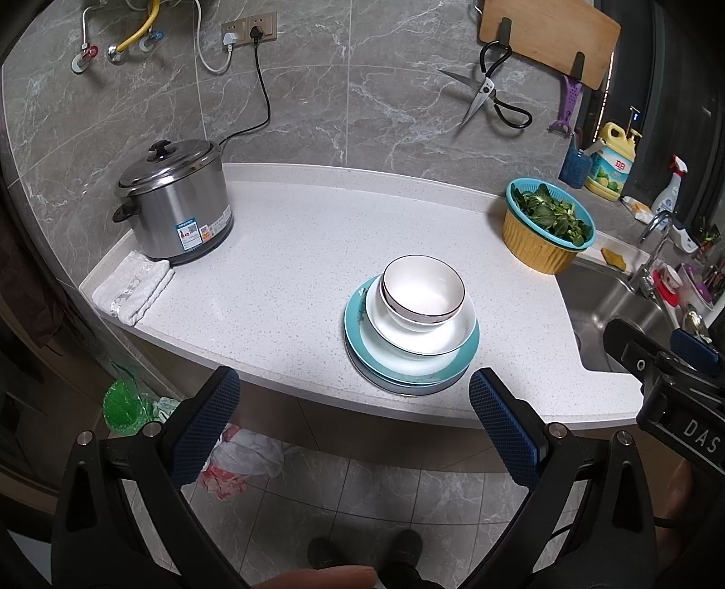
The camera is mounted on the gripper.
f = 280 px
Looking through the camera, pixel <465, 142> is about 68cm away.
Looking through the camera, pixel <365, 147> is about 77cm away.
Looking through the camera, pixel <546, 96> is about 49cm away.
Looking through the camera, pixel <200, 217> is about 57cm away.
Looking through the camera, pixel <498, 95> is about 54cm away.
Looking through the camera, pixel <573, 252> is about 56cm away.
